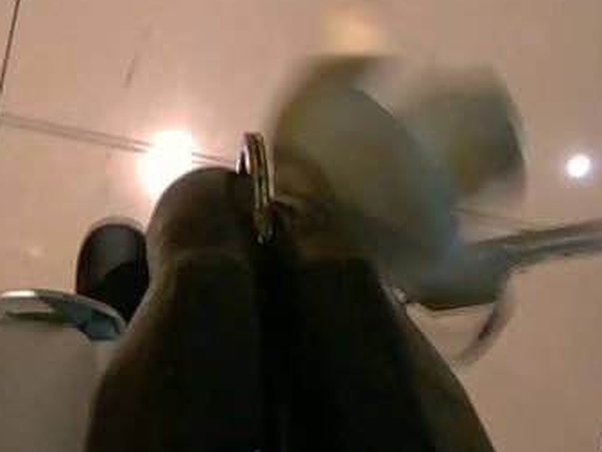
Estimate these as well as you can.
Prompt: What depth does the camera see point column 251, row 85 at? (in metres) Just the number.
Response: 0.593

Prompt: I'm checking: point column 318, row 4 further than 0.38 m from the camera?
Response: yes

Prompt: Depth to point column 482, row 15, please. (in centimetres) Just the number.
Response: 60.7

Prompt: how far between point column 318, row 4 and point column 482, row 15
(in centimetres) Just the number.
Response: 13.5

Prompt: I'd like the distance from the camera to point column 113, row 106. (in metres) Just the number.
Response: 0.586

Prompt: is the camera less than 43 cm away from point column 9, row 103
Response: no

